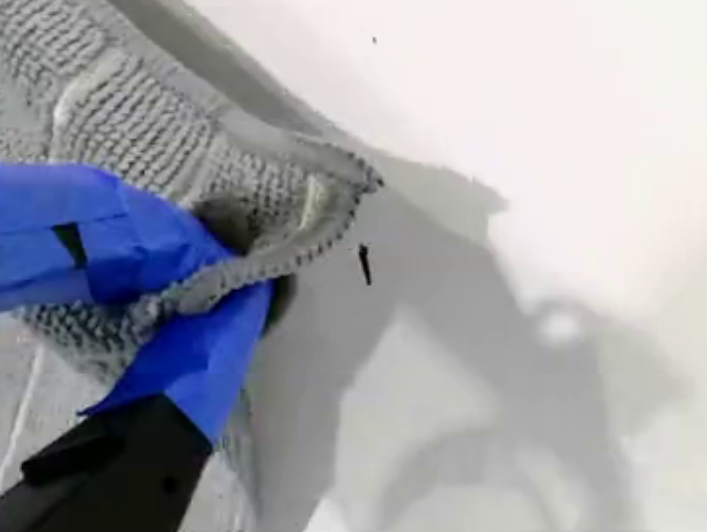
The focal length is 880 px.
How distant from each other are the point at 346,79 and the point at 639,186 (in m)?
0.060

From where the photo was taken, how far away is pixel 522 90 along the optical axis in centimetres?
16.3

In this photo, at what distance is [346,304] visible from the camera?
194 mm

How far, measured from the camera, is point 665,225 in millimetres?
164

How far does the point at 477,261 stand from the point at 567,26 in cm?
5.0

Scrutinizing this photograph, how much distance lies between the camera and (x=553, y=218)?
17.1 centimetres

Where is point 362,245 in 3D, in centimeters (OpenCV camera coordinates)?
(0.2, -0.4, 18.7)

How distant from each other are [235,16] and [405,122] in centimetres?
4.2

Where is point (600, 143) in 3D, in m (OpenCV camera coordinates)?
(0.045, -0.022, 0.162)

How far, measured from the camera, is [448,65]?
16.6 centimetres

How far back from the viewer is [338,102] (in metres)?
0.178

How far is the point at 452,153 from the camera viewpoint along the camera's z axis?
0.174 metres

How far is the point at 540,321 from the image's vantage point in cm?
18.0

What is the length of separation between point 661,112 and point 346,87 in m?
0.060

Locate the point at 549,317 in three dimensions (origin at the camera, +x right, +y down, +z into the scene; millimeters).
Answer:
(39, 10, 180)

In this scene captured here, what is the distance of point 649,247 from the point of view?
0.546ft

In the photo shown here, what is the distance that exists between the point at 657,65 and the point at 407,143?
49mm

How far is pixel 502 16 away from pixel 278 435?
11.1 cm
